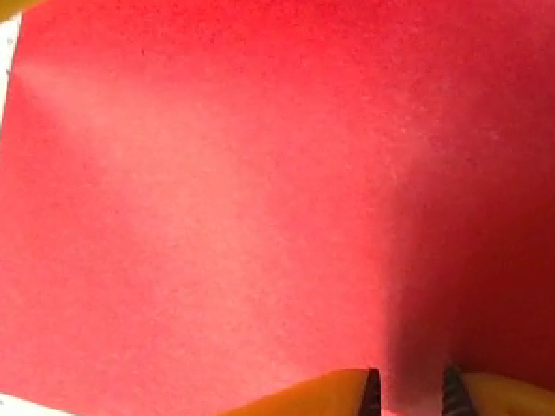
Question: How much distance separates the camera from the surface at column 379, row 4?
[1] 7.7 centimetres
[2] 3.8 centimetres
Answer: 1

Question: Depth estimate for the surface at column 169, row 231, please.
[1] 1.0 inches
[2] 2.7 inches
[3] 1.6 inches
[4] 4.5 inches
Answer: 4

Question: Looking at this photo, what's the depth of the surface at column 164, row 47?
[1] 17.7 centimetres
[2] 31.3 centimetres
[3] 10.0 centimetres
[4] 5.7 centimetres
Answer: 3

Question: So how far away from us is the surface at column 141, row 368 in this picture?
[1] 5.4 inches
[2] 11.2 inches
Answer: 1

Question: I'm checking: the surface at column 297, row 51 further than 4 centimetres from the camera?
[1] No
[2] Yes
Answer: 2

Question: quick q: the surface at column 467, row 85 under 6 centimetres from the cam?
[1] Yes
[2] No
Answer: 2

